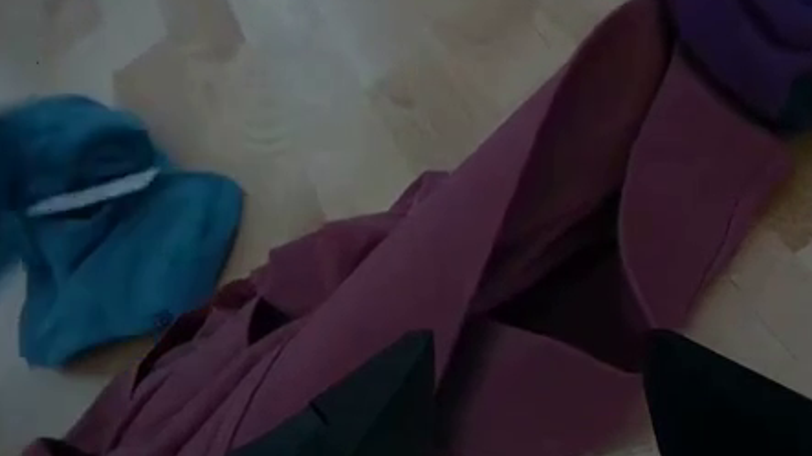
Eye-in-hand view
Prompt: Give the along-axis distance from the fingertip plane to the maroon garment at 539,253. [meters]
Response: 0.064 m.

